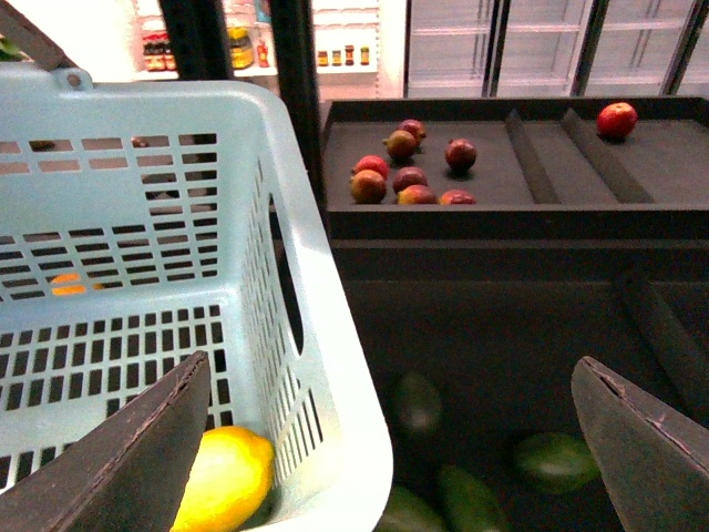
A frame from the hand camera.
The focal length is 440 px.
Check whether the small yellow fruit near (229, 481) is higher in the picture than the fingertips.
No.

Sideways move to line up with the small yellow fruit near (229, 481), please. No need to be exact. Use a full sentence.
The side-to-side move that centers the gripper on the small yellow fruit near (229, 481) is 0.08 m left.

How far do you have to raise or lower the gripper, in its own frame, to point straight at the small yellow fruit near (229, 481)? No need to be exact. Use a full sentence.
From the hand camera's perspective, the small yellow fruit near (229, 481) is offset from the gripper centerline by 0.17 m down.

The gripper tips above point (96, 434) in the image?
Yes.

